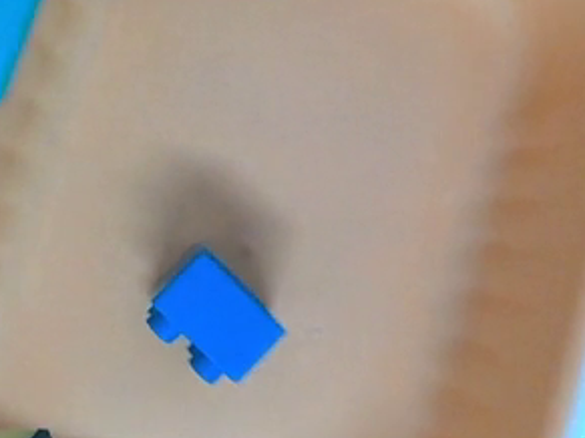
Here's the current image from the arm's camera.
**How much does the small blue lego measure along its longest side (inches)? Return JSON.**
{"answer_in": 1.3}

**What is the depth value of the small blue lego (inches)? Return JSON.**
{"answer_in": 8.2}

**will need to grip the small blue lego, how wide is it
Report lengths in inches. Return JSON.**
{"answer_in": 0.8}

